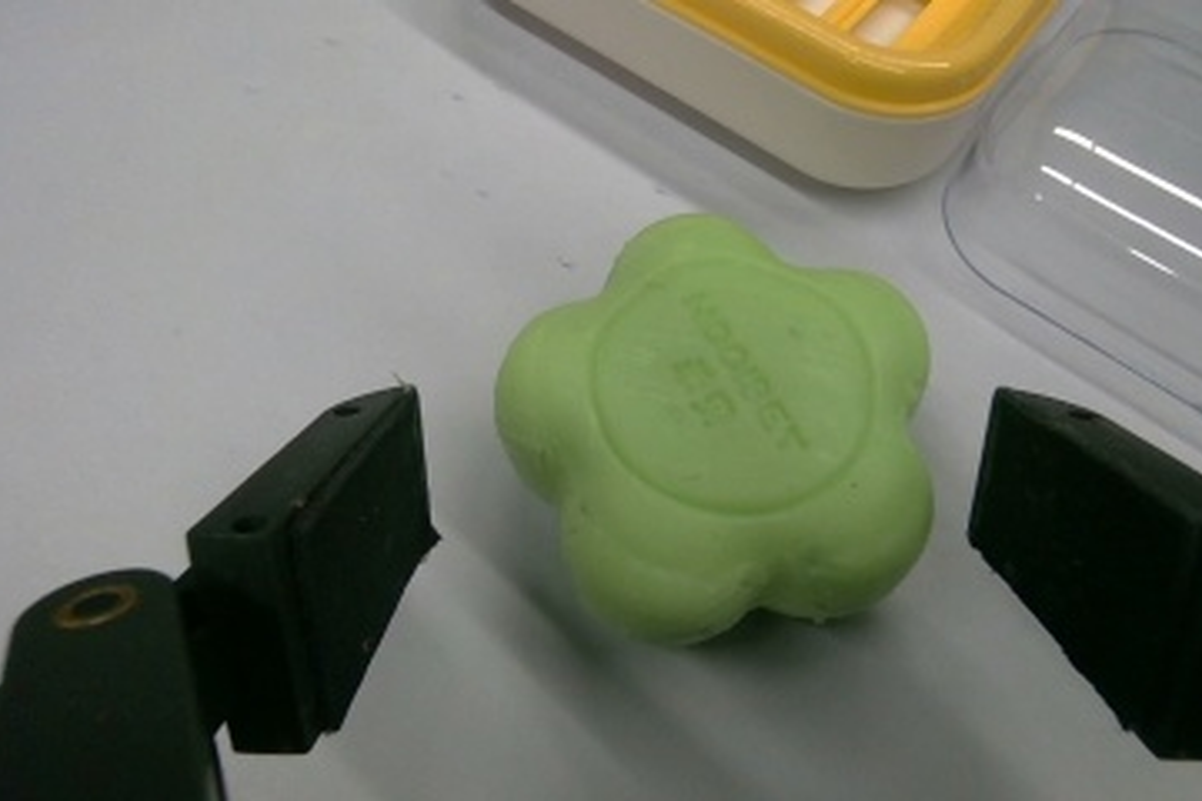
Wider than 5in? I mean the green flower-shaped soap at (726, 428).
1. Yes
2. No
2
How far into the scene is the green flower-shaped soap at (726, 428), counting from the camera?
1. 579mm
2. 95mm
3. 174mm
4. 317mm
2
